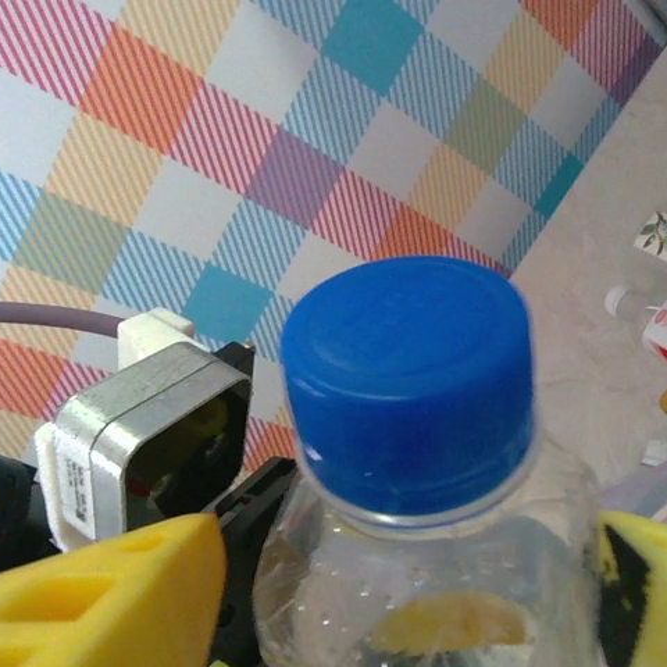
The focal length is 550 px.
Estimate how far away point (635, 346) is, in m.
0.53
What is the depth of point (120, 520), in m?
0.12
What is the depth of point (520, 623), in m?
0.08
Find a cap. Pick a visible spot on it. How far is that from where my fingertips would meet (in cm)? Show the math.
Where the fingertips would meet: pixel (402, 541), depth ≈ 9.3 cm
Cap: pixel (407, 357), depth ≈ 6.7 cm
Ahead = object depth − fingertip depth = 6.7 − 9.3 = -2.6 cm
Right of the fingertips ≈ 0.0 cm
Down from the fingertips ≈ -3.2 cm
Total distance = √(ahead² + right² + down²) = √((-2.6)² + 0.0² + (-3.2)²) = 4.1 cm
